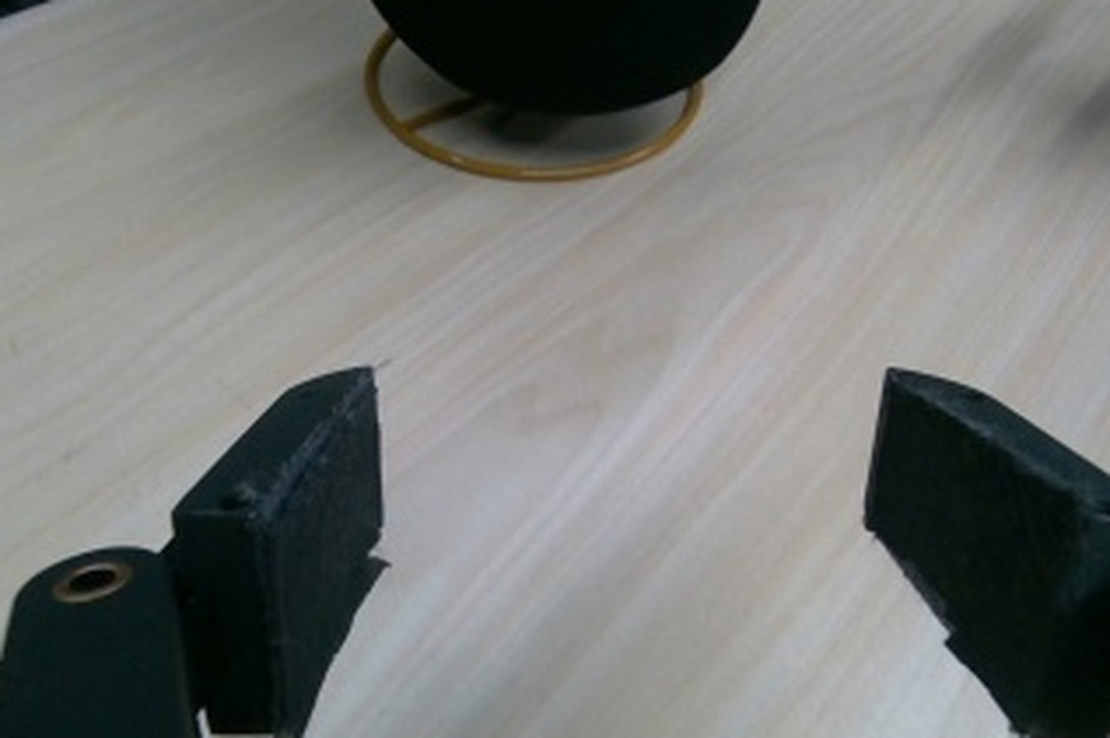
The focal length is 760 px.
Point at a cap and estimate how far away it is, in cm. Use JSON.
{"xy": [562, 19], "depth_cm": 27.2}
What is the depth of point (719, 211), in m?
0.317
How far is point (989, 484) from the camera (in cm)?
8.0
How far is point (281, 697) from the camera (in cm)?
7.1
